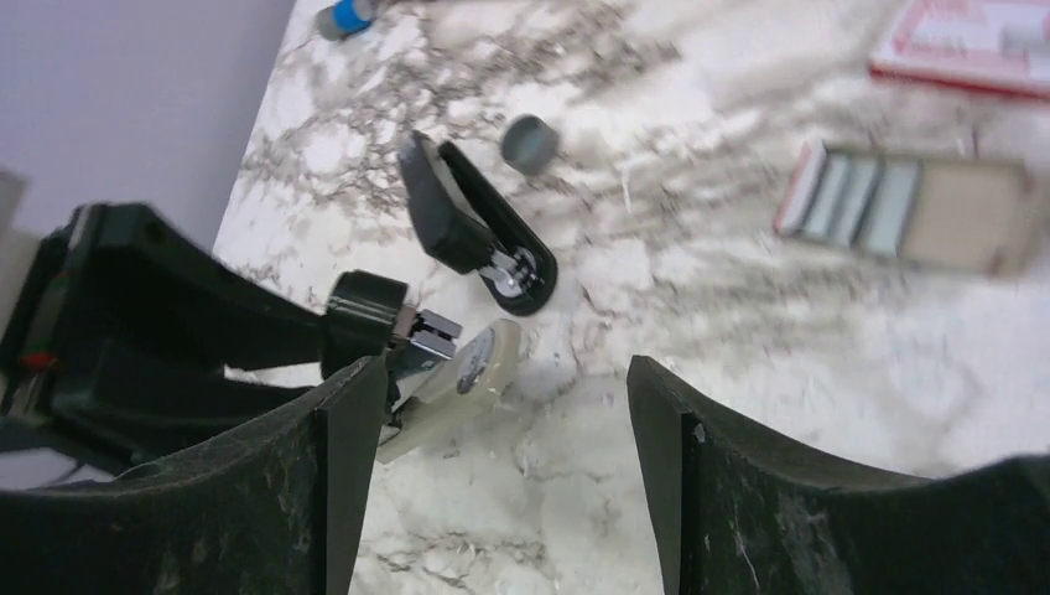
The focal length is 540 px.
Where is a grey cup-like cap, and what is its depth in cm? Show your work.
Position in the image: (530, 136)
Opposite edges: (512, 167), (544, 123)
Apparent size = √((544 − 512)² + (167 − 123)²) = 54 px
True size ≈ 3.1 cm
Distance from the camera = focal length × true size / apparent size = 540 × 3.1 / 54 = 31.0 cm
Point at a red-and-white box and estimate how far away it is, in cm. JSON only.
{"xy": [967, 44], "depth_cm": 19.2}
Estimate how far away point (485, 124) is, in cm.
36.7
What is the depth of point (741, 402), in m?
0.22
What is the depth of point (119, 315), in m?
0.18
